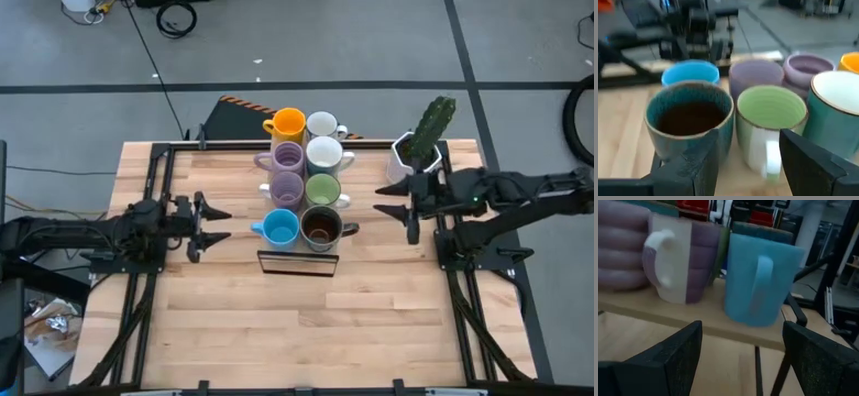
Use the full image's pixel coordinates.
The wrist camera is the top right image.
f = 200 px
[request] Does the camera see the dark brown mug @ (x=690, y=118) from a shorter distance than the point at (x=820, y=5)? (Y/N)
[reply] Y
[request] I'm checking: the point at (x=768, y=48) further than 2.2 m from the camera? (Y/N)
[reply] Y
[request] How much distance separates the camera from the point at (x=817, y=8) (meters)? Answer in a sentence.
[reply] Seen from the camera, the point at (x=817, y=8) lies at a depth of 4.19 m.
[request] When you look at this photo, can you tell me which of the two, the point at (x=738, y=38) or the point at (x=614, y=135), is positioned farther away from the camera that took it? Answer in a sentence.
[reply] Of the point at (x=738, y=38) and the point at (x=614, y=135), the camera is farther from the point at (x=738, y=38).
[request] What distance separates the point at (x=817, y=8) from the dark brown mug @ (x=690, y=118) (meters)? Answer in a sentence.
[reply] A straight line from the point at (x=817, y=8) to the dark brown mug @ (x=690, y=118) would be 4.75 m long.
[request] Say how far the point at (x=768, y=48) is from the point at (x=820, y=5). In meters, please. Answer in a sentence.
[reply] distance from the point at (x=768, y=48) to the point at (x=820, y=5) is roughly 2.11 m
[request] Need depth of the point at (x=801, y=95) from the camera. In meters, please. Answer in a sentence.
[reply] From the lens, the point at (x=801, y=95) is about 0.32 m away.
